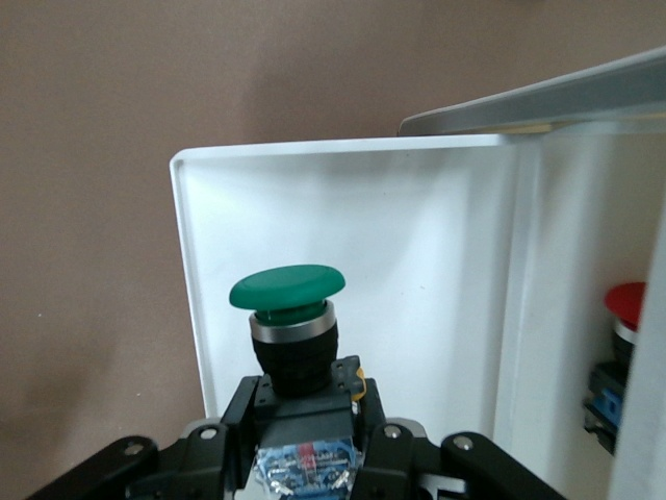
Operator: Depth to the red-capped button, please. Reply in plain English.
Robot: The depth of the red-capped button is 16.7 cm.
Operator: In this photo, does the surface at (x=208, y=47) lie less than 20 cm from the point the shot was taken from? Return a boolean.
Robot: False
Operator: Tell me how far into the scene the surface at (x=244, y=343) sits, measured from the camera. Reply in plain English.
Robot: The surface at (x=244, y=343) is at a depth of 23.6 cm.
